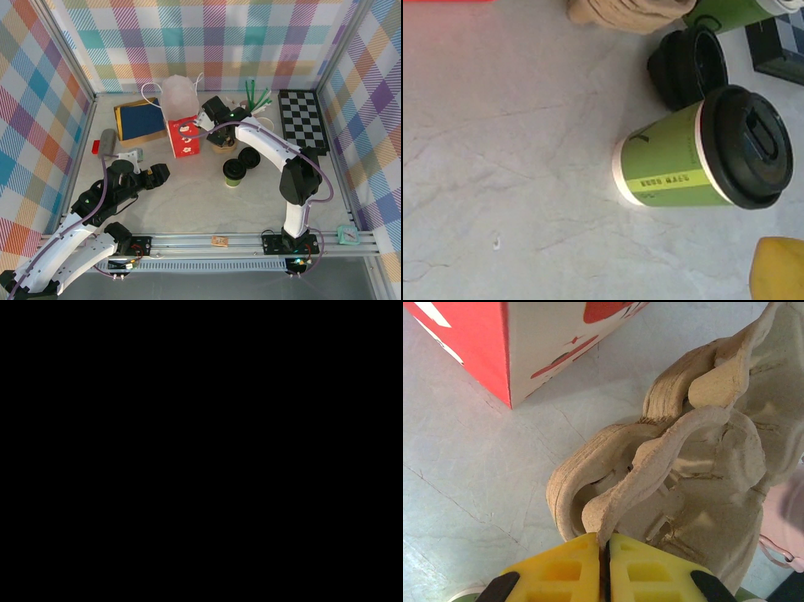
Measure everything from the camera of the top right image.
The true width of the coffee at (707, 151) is 8 cm.
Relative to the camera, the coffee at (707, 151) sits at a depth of 32 cm.
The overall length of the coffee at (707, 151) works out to 13 cm.
